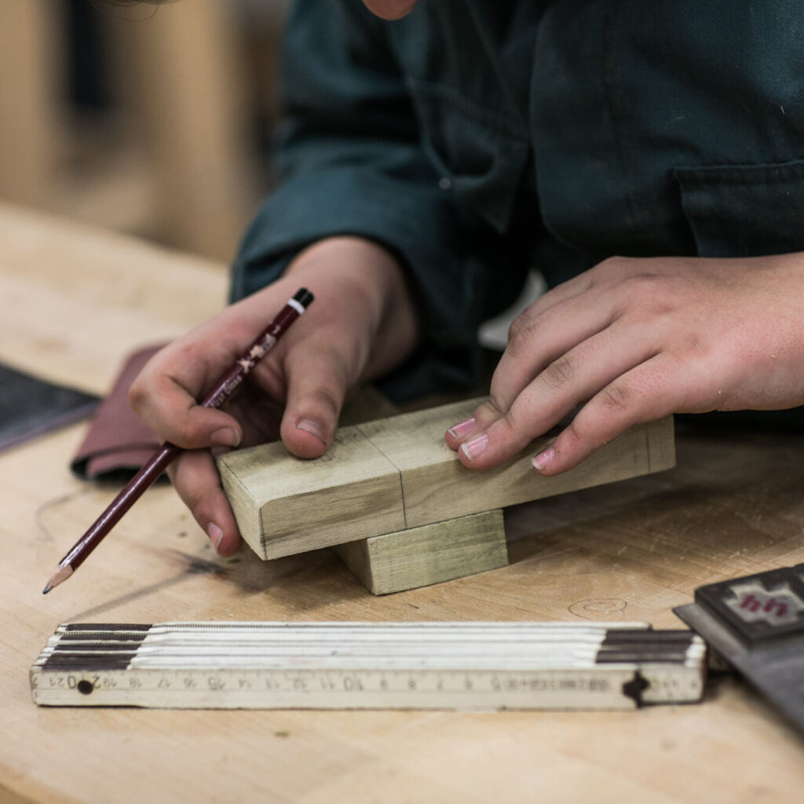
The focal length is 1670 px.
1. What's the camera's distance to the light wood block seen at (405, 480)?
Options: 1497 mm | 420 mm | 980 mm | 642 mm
642 mm
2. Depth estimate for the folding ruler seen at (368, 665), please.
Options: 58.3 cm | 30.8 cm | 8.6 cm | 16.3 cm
58.3 cm
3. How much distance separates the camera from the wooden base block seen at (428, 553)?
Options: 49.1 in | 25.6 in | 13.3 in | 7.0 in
25.6 in
